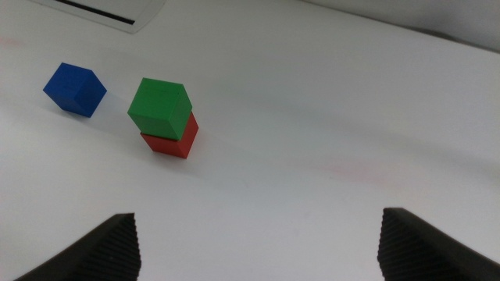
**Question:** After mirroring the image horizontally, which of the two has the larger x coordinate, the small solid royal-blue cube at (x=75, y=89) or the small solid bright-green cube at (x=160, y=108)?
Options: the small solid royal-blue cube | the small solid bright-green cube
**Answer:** the small solid royal-blue cube

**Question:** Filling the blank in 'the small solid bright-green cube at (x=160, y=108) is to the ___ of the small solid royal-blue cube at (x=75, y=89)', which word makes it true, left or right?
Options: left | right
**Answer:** right

